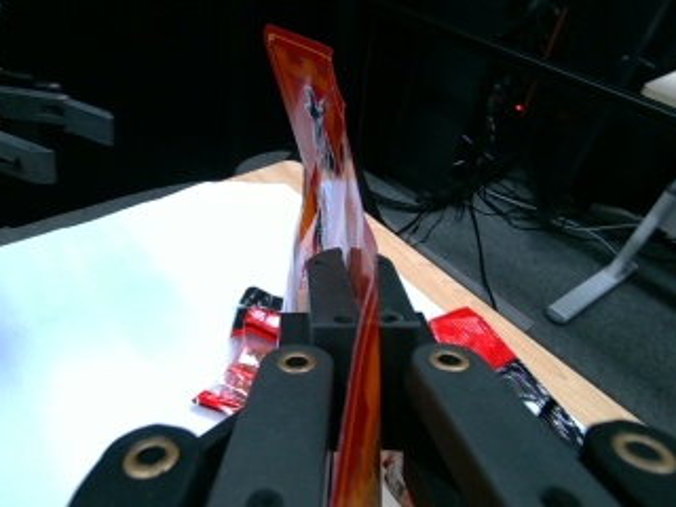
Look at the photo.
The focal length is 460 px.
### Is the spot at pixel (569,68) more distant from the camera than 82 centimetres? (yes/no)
Yes.

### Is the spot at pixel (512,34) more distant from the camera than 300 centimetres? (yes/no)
No.

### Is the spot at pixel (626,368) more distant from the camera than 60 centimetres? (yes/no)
Yes.

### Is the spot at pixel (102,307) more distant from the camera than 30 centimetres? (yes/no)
Yes.

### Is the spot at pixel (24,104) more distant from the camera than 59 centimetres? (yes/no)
No.

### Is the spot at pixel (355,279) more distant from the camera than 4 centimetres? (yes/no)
Yes.

